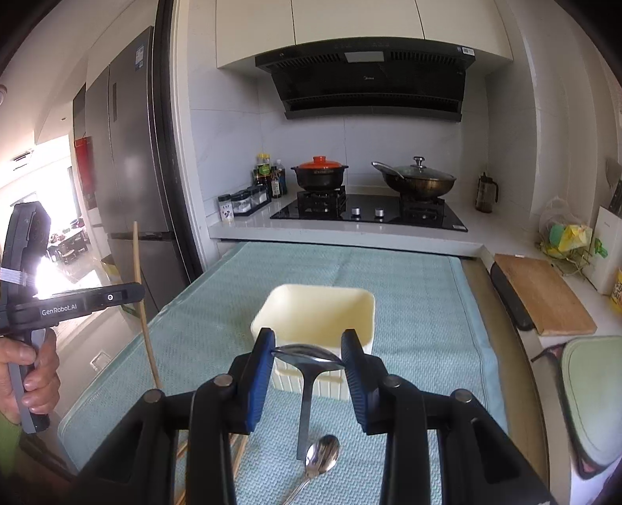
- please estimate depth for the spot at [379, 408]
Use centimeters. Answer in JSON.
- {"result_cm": 6.8}
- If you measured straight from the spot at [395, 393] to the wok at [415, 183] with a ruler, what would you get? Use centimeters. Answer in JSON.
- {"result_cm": 87.7}
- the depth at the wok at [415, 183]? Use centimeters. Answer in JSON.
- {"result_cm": 81.1}
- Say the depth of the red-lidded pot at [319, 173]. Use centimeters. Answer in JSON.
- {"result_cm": 97.0}
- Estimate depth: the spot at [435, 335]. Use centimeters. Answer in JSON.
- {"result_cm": 42.4}
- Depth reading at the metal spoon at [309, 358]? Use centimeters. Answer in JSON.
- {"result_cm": 11.3}
